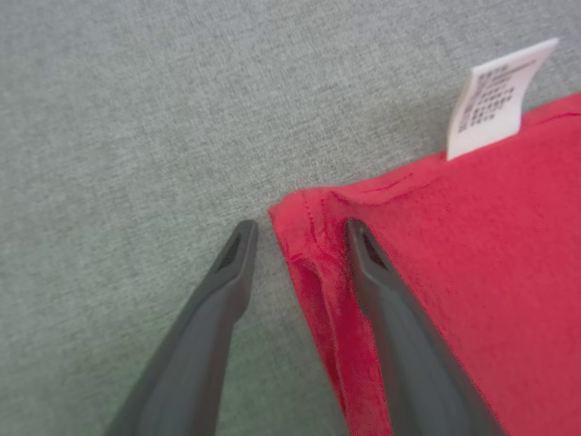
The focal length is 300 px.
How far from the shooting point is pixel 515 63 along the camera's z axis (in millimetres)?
71

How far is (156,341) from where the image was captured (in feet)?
0.320

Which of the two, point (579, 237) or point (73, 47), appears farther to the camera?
point (73, 47)

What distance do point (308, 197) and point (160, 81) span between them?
0.070m

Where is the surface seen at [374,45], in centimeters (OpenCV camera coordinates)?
(3.1, -6.4, 10.5)

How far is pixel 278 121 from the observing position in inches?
4.07

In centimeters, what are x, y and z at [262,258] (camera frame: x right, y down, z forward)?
(-0.9, 1.3, 9.9)

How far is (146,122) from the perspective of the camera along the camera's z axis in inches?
4.24

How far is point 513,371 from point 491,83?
8.8cm

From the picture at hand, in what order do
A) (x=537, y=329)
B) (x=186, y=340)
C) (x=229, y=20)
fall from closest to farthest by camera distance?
1. (x=186, y=340)
2. (x=537, y=329)
3. (x=229, y=20)

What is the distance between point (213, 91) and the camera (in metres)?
0.107

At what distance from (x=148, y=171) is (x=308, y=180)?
0.056m

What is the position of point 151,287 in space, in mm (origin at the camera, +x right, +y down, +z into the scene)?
(-45, 23, 100)

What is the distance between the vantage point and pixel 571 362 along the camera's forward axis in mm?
87

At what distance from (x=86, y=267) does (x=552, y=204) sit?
6.34 inches

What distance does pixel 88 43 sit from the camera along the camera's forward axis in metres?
0.116

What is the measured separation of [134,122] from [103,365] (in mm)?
83

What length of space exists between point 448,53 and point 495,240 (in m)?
0.069

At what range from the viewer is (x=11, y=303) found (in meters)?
0.102

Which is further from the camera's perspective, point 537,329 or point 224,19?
point 224,19

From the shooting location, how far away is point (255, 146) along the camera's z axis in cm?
10.3

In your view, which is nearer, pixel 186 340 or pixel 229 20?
pixel 186 340

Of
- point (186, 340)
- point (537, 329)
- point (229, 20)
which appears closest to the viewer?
point (186, 340)
